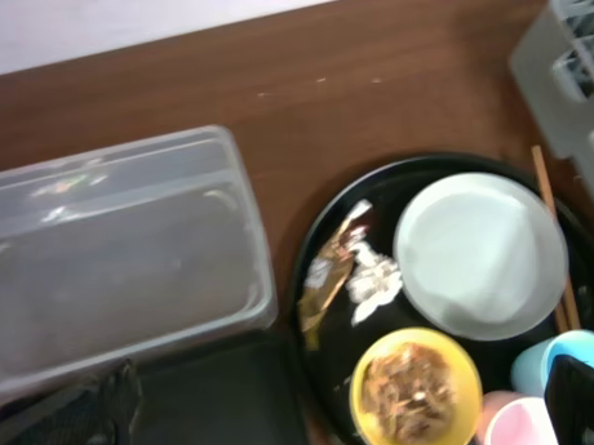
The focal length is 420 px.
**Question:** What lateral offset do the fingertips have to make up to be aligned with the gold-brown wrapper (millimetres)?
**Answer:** 18 mm left.

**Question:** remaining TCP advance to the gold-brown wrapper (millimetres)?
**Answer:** 310 mm.

